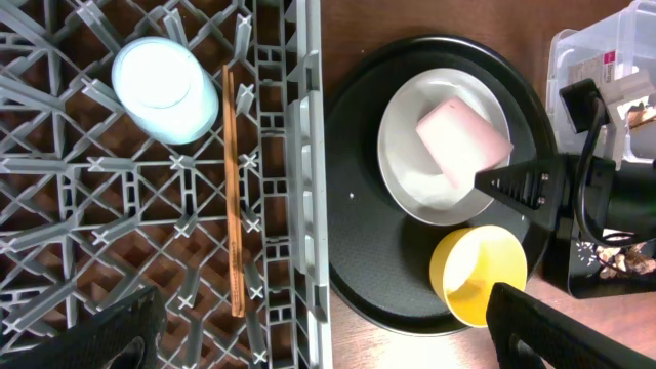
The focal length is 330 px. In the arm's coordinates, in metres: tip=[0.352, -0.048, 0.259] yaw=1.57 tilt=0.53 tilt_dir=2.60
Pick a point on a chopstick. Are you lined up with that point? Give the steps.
Chopstick: at (233, 209)
Going straight down, the gripper lands at: (255, 218)
Offset right in the picture: about -0.021 m
Offset up in the picture: about 0.009 m
Picture right, in the arm's axes = (cos(yaw), sin(yaw)) = (cos(1.57), sin(1.57)) = (0.001, 1.000)
Picture up, in the arm's axes = (-sin(yaw), cos(yaw)) = (-1.000, 0.001)
Move = offset right * picture right + offset up * picture up = -0.021 * (0.001, 1.000) + 0.009 * (-1.000, 0.001) = (-0.009, -0.021) m
Goal = tip + move = (0.352, -0.048) + (-0.009, -0.021) = (0.343, -0.069) m
Distance to move = sqrt((-0.009)^2 + (-0.021)^2) = 0.023 m
Lined up (within 0.02 m)? 0.023 >= 0.02, so no
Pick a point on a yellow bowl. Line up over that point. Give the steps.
Yellow bowl: at (479, 257)
Going straight down, the gripper lands at: (255, 218)
Offset right in the picture: about 0.291 m
Offset up in the picture: about -0.062 m
Picture right, in the arm's axes = (cos(yaw), sin(yaw)) = (cos(1.57), sin(1.57)) = (0.001, 1.000)
Picture up, in the arm's axes = (-sin(yaw), cos(yaw)) = (-1.000, 0.001)
Move = offset right * picture right + offset up * picture up = 0.291 * (0.001, 1.000) + (-0.062) * (-1.000, 0.001) = (0.062, 0.291) m
Goal = tip + move = (0.352, -0.048) + (0.062, 0.291) = (0.414, 0.243) m
Distance to move = sqrt(0.062^2 + 0.291^2) = 0.298 m
Lined up to begin with (within 0.02 m)? 0.298 >= 0.02, so no
